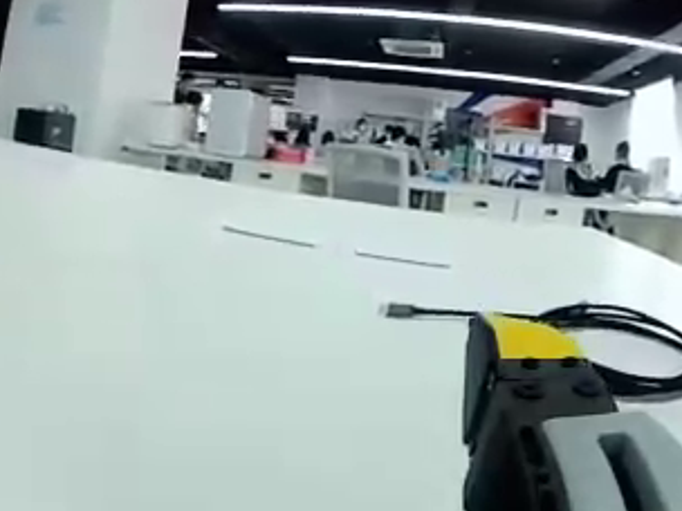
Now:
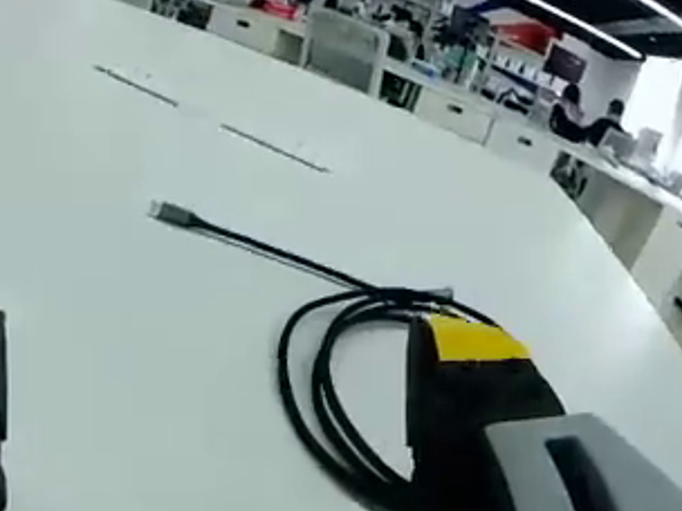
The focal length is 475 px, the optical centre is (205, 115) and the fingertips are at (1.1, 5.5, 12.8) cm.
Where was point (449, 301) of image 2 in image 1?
[599, 305]
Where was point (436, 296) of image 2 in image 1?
[587, 305]
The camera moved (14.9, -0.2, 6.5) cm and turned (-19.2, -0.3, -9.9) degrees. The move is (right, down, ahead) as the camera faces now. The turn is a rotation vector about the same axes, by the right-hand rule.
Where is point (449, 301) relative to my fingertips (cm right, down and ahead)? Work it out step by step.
Same point in image 1: (599, 305)
Lens distortion: too large to triangulate
Estimated depth ≈ 24.8 cm
Right of the camera ≈ 15.0 cm
Down from the camera ≈ 11.4 cm
From the fingertips = (right, down, depth) - fingertips = (15.0, 11.4, 24.8) - (1.1, 5.5, 12.8) = (13.9, 5.9, 12.0) cm
Between the fingers? no
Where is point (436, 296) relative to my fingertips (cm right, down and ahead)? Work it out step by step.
Same point in image 1: (587, 305)
Lens distortion: too large to triangulate
Estimated depth ≈ 25.2 cm
Right of the camera ≈ 14.2 cm
Down from the camera ≈ 11.2 cm
From the fingertips = (right, down, depth) - fingertips = (14.2, 11.2, 25.2) - (1.1, 5.5, 12.8) = (13.1, 5.7, 12.4) cm
Between the fingers? no
